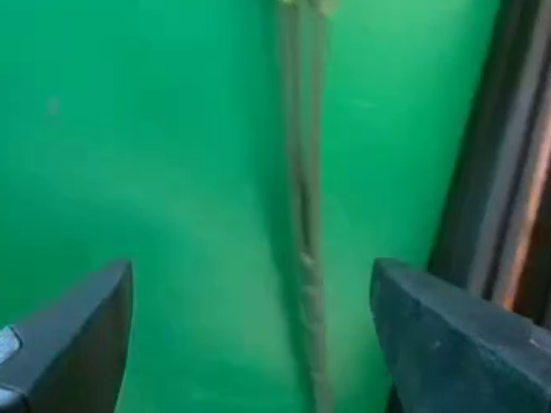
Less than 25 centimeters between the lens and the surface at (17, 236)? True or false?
True.

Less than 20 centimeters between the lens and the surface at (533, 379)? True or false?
True.

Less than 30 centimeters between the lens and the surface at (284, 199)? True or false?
True.

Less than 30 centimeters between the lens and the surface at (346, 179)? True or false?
True.

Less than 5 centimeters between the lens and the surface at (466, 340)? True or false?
False.

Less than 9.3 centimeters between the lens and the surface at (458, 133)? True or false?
False.

